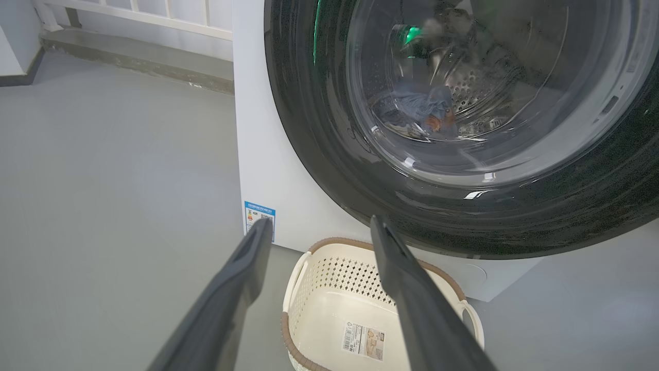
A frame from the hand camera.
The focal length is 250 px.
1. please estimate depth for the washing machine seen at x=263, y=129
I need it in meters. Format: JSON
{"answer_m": 0.363}
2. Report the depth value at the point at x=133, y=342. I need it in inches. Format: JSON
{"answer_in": 14.7}
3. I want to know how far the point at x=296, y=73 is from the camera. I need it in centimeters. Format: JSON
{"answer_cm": 28.7}
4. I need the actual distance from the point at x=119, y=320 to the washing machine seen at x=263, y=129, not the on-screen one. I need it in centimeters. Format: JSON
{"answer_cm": 39.0}
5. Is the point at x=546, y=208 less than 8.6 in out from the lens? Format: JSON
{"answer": false}
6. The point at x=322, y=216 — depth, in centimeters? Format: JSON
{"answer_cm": 45.8}
